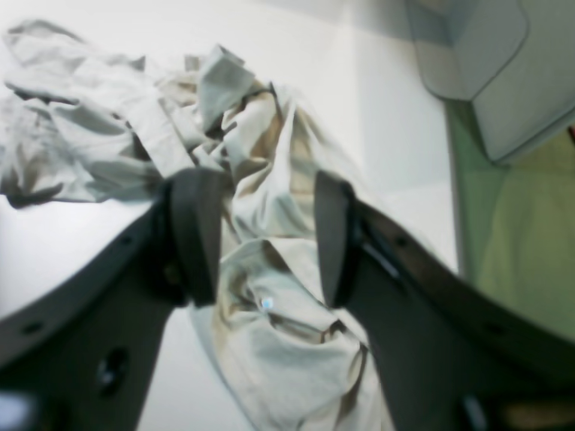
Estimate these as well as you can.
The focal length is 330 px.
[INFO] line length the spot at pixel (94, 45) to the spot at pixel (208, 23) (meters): 0.142
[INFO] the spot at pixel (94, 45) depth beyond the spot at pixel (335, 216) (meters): 0.250
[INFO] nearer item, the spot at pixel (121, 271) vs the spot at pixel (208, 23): spot at pixel (121, 271)
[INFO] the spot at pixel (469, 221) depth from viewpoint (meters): 0.373
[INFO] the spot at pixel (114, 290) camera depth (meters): 0.065
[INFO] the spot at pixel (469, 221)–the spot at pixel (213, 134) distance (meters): 0.290
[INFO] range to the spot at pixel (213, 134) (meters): 0.308
